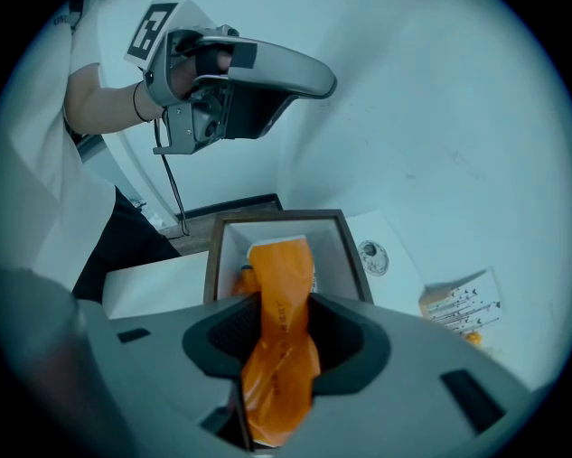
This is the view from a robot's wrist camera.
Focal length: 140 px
Prompt: Between the box near [276, 217] and the surface at [352, 218], how far is it, in cm? Leave out the unit.
Response: 20

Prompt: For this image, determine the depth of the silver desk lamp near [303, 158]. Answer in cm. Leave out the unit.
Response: silver desk lamp not visible

Prompt: Estimate the camera's range to the surface at [181, 277]. Answer in cm. Leave out the unit.
Response: 19

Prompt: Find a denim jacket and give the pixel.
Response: can't see any denim jacket

